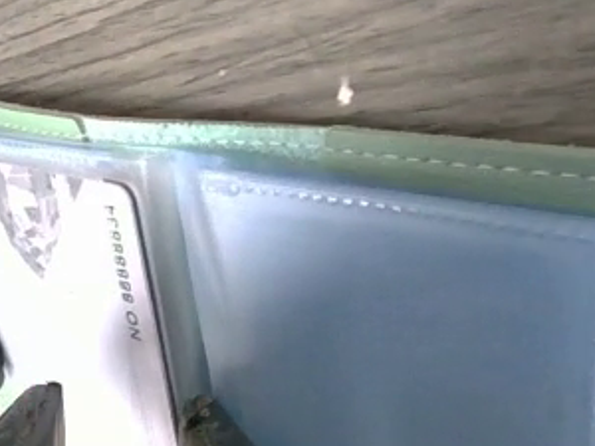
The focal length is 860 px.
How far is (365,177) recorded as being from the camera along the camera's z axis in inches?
4.52

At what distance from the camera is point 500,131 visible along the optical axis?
4.14 inches

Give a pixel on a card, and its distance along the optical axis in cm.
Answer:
[86, 290], 15.1 cm

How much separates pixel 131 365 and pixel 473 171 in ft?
0.240

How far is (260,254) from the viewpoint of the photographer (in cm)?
12.6

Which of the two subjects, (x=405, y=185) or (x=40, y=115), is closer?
(x=405, y=185)

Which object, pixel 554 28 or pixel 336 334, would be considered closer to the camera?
pixel 554 28

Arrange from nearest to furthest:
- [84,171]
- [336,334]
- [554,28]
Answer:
[554,28] → [336,334] → [84,171]

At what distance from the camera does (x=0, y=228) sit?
16.2 cm

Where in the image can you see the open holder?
(496, 339)

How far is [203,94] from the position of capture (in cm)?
12.9

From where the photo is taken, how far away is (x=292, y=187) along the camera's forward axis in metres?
0.120

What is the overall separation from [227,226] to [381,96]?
0.031 metres

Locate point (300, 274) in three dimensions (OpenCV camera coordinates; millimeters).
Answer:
(0, 7, 123)

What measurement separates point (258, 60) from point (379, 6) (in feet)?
0.066

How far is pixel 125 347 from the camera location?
0.492 ft

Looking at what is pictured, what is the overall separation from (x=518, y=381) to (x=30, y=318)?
0.323 feet

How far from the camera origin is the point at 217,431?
0.117m

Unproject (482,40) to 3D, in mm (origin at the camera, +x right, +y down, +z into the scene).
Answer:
(20, -20, 103)
